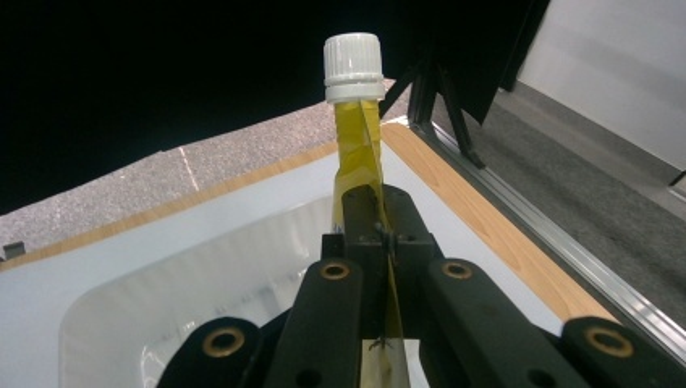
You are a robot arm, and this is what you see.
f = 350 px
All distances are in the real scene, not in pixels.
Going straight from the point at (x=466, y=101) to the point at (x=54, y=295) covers 1.36 meters.
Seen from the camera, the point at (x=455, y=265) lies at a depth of 0.07 meters.
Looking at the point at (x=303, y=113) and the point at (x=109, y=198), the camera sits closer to the point at (x=109, y=198).
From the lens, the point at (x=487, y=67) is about 1.21 meters away.
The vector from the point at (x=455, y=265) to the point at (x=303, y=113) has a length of 1.60 meters.
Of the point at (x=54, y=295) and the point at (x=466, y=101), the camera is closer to the point at (x=54, y=295).
